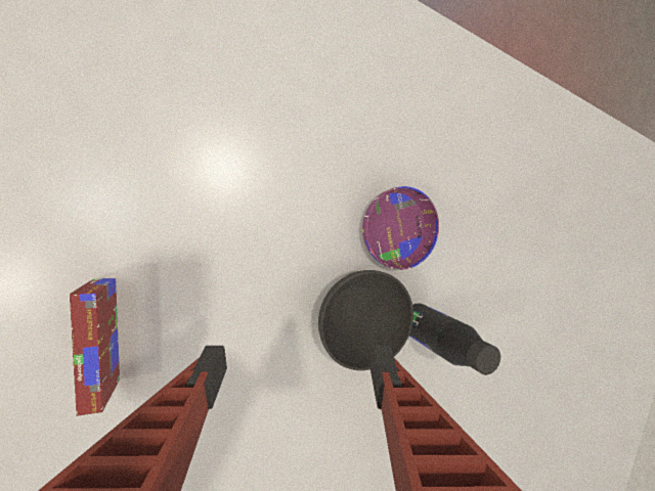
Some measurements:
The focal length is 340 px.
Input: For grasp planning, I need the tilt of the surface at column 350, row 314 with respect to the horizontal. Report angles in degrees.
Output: approximately 0 deg
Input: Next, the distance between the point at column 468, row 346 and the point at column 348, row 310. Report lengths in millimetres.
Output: approximately 134 millimeters
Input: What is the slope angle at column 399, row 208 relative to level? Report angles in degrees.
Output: approximately 0 deg
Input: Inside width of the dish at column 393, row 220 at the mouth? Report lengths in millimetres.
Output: approximately 94 millimeters
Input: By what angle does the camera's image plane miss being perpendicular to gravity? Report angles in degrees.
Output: approximately 20 deg
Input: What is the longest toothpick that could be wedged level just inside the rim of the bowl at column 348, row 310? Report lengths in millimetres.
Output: approximately 106 millimeters
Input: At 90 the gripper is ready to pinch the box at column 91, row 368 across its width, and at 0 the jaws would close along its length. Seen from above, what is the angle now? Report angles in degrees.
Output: approximately 89 deg
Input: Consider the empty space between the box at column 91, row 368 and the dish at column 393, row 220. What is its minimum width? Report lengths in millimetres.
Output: approximately 254 millimeters
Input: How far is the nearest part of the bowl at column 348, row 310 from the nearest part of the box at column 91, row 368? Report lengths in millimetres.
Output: approximately 192 millimeters
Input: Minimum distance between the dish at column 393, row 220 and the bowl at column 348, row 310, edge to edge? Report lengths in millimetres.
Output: approximately 11 millimeters
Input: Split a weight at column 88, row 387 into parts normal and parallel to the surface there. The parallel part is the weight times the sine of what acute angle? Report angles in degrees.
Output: approximately 0 deg
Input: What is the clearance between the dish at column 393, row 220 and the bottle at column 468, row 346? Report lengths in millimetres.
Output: approximately 56 millimeters
